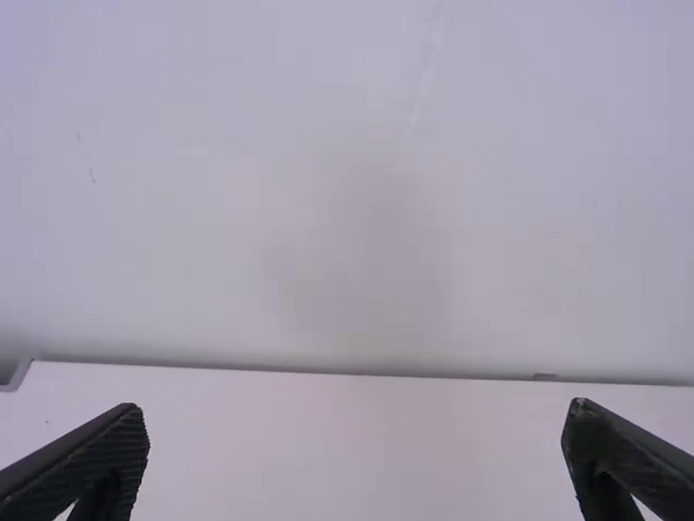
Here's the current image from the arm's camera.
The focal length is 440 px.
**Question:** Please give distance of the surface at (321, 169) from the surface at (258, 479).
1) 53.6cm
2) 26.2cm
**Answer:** 2) 26.2cm

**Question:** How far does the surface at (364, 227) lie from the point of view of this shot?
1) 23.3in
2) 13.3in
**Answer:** 2) 13.3in

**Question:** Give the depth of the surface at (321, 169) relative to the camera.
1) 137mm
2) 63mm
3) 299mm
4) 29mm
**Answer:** 3) 299mm

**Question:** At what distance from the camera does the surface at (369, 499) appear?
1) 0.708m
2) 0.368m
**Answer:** 2) 0.368m

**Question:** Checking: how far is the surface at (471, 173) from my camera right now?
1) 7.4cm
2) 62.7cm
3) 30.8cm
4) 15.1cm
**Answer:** 3) 30.8cm

